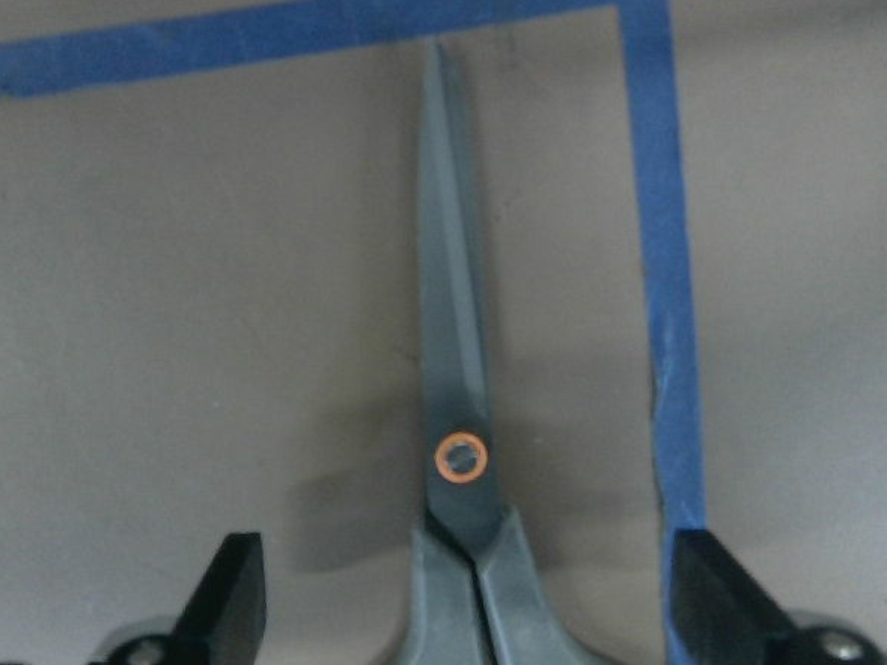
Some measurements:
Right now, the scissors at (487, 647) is 11mm from the gripper tips.
